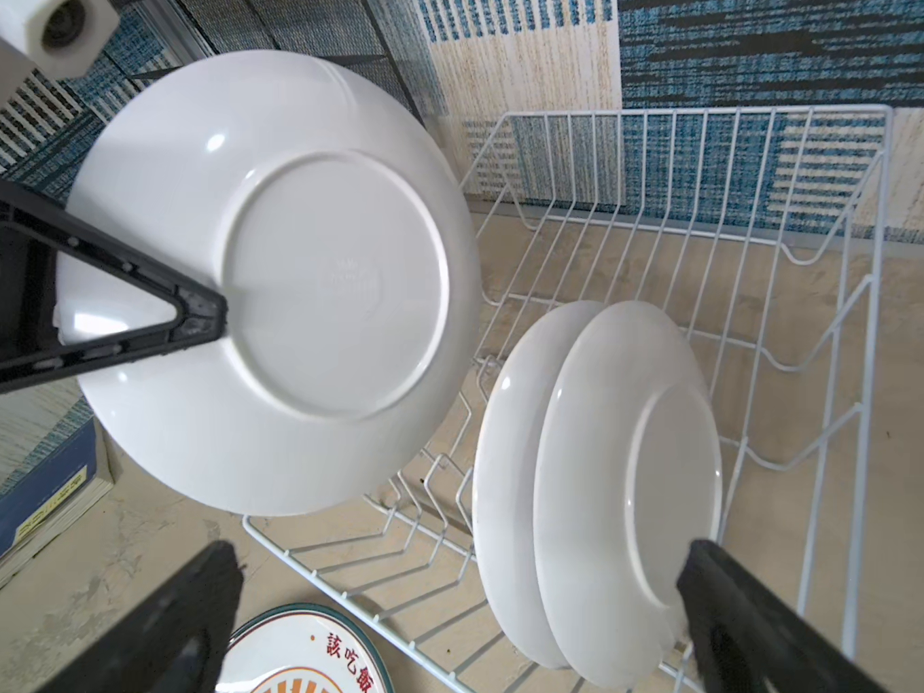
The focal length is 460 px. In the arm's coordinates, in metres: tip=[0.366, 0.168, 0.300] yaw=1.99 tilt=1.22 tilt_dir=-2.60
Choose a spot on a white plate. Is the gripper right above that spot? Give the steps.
White plate: at (276, 283)
Where the gripper would land: (571, 673)
Gap right in the picture ≈ -0.075 m
Gap up in the picture ≈ 0.104 m
Picture right, in the arm's axes = (cos(yaw), sin(yaw)) = (cos(1.99), sin(1.99)) = (-0.407, 0.913)
Picture up, in the arm's axes = (-sin(yaw), cos(yaw)) = (-0.913, -0.407)
Move = gap right × picture right + gap up × picture up = -0.075 × (-0.407, 0.913) + 0.104 × (-0.913, -0.407) = (-0.064, -0.111) m
Target = tip + move = (0.366, 0.168) + (-0.064, -0.111) = (0.302, 0.057) m
Distance to move = √((-0.064)² + (-0.111)²) = 0.128 m
Lined up (within 0.02 m)? 0.128 ≥ 0.02, so no
